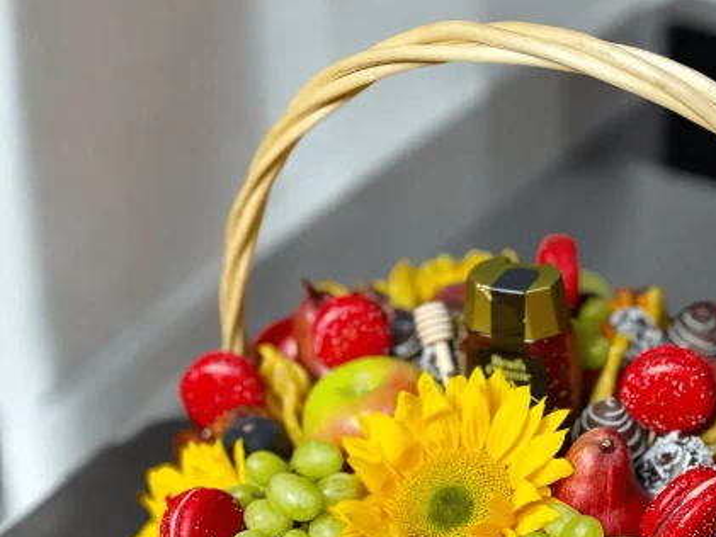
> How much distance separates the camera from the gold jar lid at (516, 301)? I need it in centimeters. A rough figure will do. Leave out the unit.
105
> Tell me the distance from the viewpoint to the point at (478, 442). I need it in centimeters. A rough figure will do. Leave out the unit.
103
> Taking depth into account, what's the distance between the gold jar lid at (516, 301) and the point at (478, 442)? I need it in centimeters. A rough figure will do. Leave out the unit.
7
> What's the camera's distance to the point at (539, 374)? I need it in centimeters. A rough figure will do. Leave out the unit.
107
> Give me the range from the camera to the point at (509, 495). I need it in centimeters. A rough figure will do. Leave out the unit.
103
